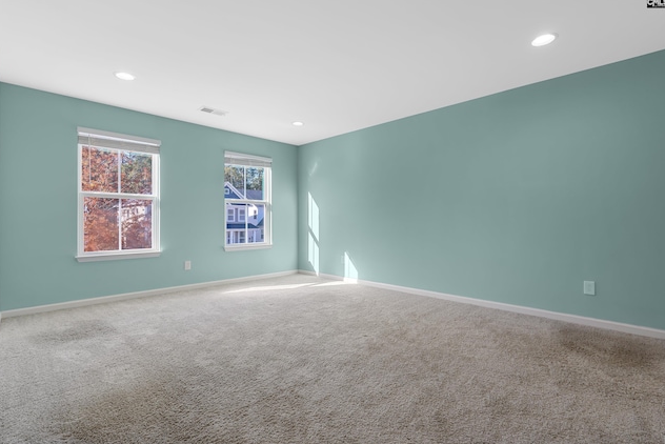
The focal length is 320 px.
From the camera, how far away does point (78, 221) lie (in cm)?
365

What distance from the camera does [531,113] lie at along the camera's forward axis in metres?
3.35

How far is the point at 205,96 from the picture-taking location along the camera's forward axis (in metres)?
3.64

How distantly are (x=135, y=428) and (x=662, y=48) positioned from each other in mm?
4547

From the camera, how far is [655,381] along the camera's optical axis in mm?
1940

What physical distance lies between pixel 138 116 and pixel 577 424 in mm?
5100

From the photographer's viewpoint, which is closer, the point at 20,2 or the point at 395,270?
the point at 20,2

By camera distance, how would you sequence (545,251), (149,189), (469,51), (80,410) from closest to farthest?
(80,410) → (469,51) → (545,251) → (149,189)

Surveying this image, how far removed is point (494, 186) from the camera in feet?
11.9

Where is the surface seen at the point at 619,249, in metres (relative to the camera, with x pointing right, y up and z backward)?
(2.58, -0.25, -2.85)

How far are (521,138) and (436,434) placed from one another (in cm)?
314

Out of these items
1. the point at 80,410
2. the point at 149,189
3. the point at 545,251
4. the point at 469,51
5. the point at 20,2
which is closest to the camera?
the point at 80,410

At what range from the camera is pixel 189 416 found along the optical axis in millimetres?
1579

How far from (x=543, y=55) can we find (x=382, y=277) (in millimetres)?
3169

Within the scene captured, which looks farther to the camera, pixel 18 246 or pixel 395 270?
pixel 395 270

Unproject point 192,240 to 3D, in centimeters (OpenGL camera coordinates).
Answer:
(-205, -27, -461)

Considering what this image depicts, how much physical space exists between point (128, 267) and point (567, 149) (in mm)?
5149

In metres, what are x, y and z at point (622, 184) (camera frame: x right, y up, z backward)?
(2.59, 0.33, -2.84)

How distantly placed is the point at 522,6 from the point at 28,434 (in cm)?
365

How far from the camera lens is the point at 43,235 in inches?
135

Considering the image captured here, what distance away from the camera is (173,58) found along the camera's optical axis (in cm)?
277

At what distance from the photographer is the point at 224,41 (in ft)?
8.25

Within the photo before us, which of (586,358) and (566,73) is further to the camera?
(566,73)
